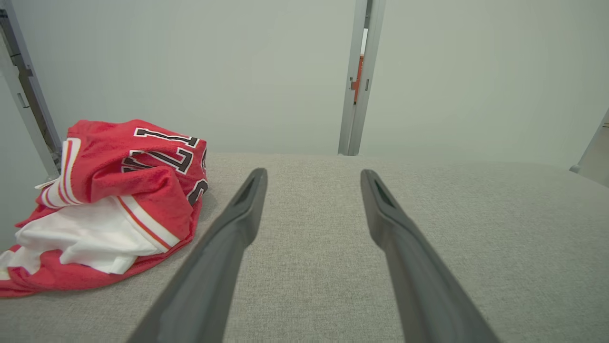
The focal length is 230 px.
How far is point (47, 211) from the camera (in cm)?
23.1
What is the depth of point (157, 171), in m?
0.229
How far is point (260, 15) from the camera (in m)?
0.636
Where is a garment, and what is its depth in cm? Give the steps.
Position in the image: (112, 219)
Edges: (102, 121), (104, 284)
Apparent size = √((104 - 102)² + (284 - 121)²) = 163 px
Physical size ≈ 16.3 cm
Distance = focal length × physical size / apparent size = 230 × 16.3 / 163 = 23.0 cm
